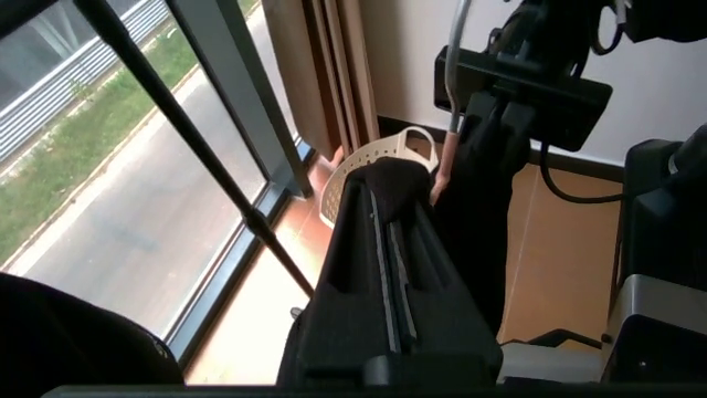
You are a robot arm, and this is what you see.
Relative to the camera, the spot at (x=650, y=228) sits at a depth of 43.8 cm.
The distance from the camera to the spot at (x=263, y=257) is 140.3 cm.
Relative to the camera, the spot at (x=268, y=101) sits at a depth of 100.0 cm.
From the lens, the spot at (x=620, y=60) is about 103.5 cm away.
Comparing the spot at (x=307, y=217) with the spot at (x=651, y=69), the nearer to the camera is the spot at (x=651, y=69).
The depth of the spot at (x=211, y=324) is 127.5 cm.
